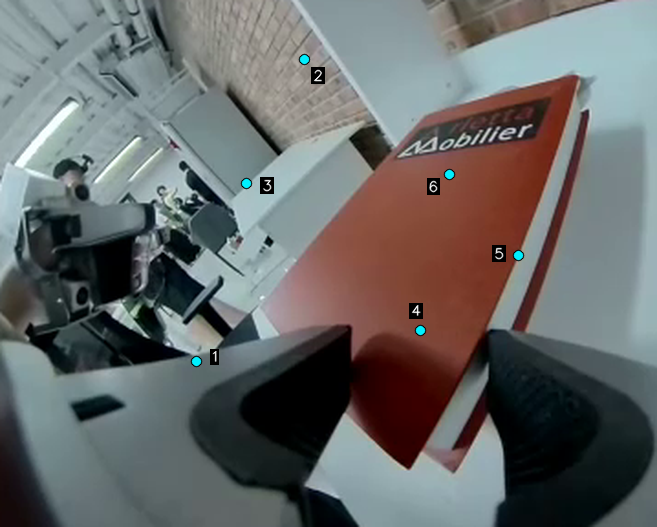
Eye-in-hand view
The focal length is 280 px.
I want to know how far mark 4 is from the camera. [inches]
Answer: ~4.2 in
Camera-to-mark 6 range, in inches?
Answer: ~5.2 in
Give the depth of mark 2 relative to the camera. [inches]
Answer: ~38.2 in
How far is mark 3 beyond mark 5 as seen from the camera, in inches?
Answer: ~88.0 in
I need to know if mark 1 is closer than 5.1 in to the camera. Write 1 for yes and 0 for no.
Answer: 1
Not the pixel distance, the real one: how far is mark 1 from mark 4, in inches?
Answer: ~3.0 in
